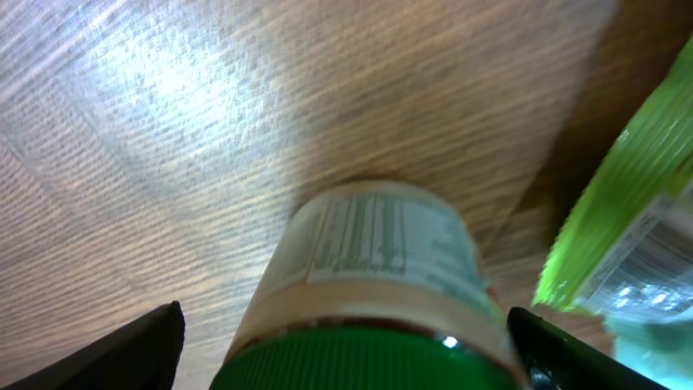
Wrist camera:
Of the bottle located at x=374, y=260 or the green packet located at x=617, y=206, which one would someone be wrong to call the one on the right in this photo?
the bottle
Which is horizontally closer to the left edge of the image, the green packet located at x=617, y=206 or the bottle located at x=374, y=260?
the bottle
